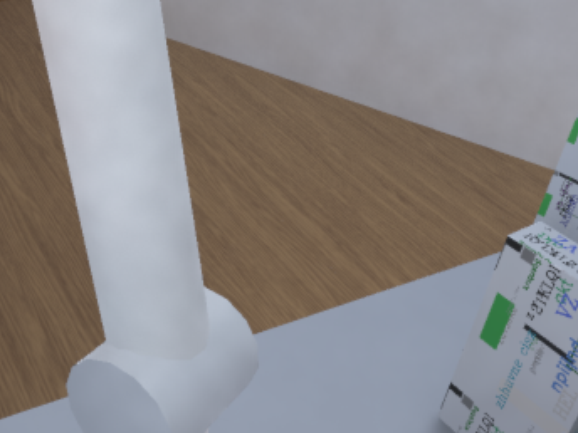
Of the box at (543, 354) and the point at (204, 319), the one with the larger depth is the box at (543, 354).
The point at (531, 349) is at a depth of 51 centimetres.
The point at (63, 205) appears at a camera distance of 220 centimetres.
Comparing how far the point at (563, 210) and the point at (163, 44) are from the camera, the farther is the point at (563, 210).
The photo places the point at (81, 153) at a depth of 34 centimetres.
